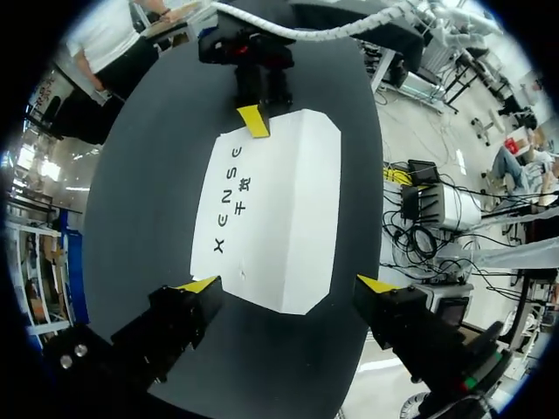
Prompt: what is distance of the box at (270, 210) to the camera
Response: around 16.0 cm

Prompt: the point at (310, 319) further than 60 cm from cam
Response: no

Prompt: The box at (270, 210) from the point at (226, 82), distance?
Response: around 33.5 cm

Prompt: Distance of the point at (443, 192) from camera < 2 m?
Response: yes

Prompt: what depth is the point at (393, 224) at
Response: around 89.3 cm

